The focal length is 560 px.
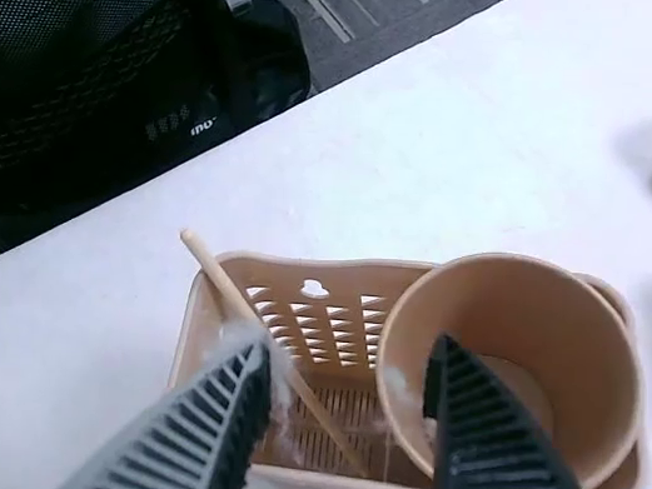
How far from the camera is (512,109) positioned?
415 millimetres

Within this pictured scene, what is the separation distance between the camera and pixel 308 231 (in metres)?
0.389

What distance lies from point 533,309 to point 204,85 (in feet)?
2.087

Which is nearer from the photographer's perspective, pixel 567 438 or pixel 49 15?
pixel 567 438

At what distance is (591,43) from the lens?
43.4cm

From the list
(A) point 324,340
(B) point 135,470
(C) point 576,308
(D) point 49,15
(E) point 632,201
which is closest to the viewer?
(B) point 135,470

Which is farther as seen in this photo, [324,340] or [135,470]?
[324,340]

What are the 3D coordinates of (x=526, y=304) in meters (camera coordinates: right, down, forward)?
(0.067, 0.020, 0.192)

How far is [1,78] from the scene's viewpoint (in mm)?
584

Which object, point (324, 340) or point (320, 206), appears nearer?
point (324, 340)

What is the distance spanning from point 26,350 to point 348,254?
0.226 meters

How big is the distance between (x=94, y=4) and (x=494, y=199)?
0.461 meters

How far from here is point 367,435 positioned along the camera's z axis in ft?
1.029

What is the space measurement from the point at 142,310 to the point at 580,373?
27.9 cm

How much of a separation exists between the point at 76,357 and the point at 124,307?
44 millimetres

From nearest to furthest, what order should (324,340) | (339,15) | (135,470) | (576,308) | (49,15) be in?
(135,470), (576,308), (324,340), (49,15), (339,15)

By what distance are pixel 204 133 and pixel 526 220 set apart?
1.738ft

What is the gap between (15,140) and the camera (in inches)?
25.38

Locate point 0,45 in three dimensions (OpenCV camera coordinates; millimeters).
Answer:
(-326, -200, 558)

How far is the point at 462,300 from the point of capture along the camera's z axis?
0.197 metres

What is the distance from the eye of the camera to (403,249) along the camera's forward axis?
374mm

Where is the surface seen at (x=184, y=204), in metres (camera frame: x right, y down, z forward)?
(-0.104, -0.029, 0.412)

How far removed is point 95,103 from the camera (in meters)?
0.663
